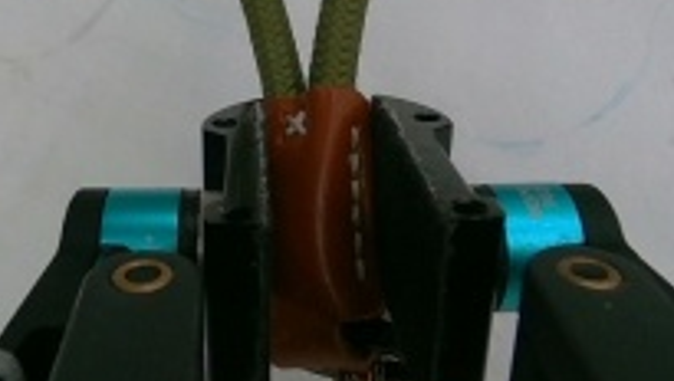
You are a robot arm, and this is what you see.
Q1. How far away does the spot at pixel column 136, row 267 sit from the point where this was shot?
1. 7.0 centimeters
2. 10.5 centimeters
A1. 1

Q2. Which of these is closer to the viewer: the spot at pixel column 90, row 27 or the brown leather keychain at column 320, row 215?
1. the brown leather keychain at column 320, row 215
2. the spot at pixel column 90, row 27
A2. 1

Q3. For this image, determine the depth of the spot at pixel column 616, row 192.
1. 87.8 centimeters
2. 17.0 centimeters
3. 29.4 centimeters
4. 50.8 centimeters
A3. 2

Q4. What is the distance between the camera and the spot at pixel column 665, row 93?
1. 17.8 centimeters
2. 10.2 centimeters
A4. 1

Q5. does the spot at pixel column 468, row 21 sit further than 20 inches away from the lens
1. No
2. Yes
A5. 1

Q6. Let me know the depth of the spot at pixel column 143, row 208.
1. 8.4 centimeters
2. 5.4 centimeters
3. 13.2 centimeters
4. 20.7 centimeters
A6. 1

